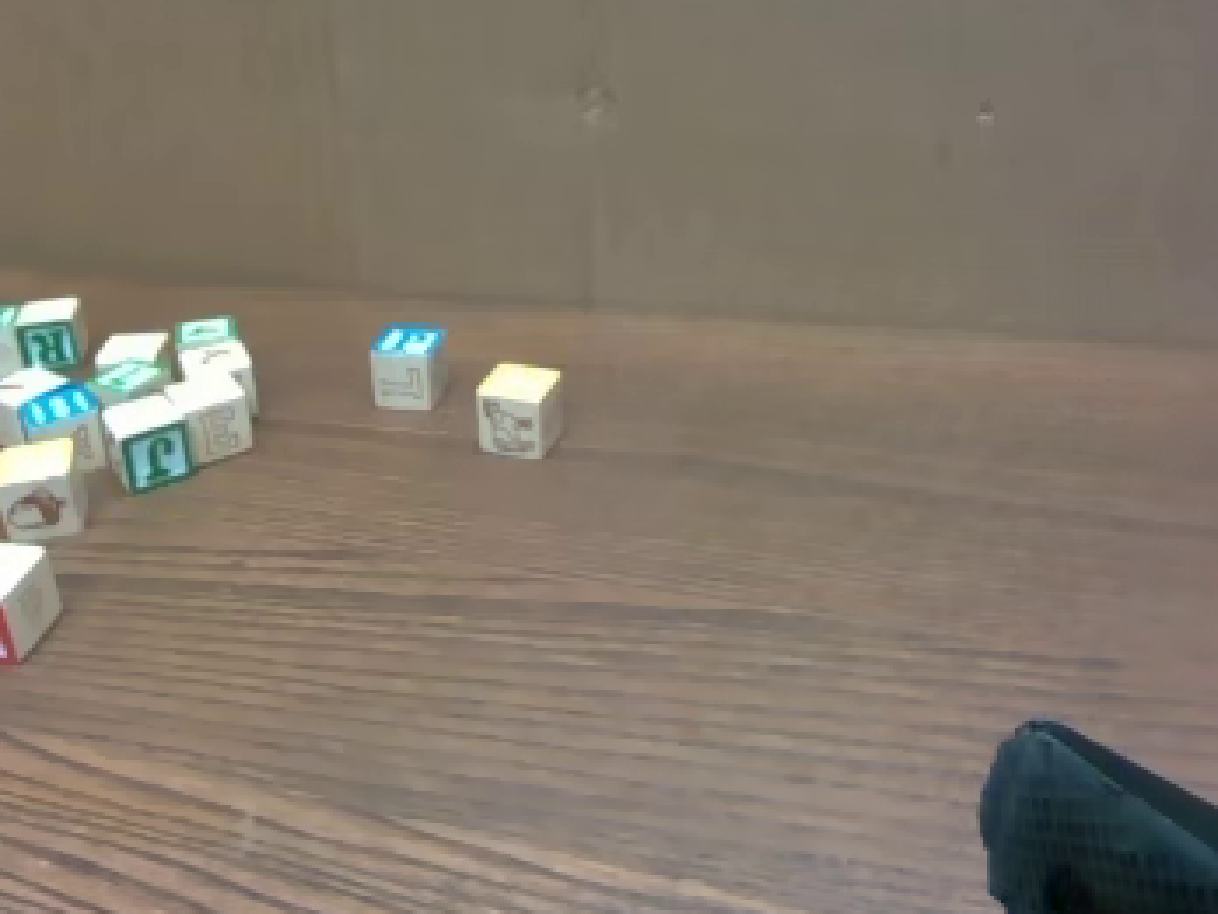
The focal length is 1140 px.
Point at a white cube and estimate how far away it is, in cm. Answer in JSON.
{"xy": [519, 393], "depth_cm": 49.3}
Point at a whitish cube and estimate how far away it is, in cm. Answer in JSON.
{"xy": [40, 474], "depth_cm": 46.0}
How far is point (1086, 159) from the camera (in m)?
0.530
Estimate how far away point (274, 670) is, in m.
0.388
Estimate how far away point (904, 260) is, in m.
0.579
